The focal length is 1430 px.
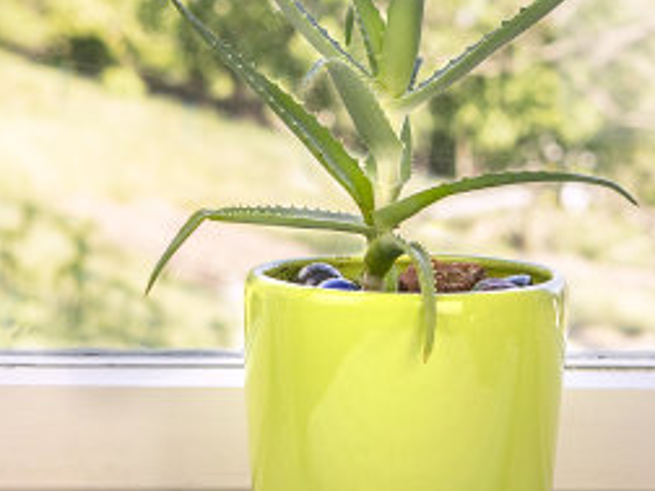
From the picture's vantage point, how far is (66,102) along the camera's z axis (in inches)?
42.1

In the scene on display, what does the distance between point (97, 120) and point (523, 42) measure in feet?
1.05

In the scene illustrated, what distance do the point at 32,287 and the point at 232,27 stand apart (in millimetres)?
238

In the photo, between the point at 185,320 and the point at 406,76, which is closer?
the point at 406,76

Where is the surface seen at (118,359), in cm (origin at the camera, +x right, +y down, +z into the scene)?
(-13, 7, 88)

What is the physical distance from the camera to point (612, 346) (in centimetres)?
97

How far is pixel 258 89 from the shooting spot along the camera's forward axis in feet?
2.21

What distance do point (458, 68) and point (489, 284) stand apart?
10 cm

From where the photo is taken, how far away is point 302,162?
1030mm

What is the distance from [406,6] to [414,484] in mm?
217

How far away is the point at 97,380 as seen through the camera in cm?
83

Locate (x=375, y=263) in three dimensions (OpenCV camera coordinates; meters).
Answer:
(0.02, 0.01, 0.68)

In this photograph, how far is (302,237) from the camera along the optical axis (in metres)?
1.00

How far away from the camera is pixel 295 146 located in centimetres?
103

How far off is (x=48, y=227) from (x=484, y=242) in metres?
0.32

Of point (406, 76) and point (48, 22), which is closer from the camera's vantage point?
point (406, 76)

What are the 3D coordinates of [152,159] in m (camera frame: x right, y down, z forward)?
(-0.13, -0.06, 1.06)

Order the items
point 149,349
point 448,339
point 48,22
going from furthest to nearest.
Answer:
point 48,22
point 149,349
point 448,339

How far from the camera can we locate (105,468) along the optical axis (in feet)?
2.68

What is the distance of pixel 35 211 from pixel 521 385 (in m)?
0.52

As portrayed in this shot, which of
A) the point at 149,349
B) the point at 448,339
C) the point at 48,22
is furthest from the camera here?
the point at 48,22

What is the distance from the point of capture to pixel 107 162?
1.06 metres

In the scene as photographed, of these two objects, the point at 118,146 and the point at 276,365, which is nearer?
the point at 276,365
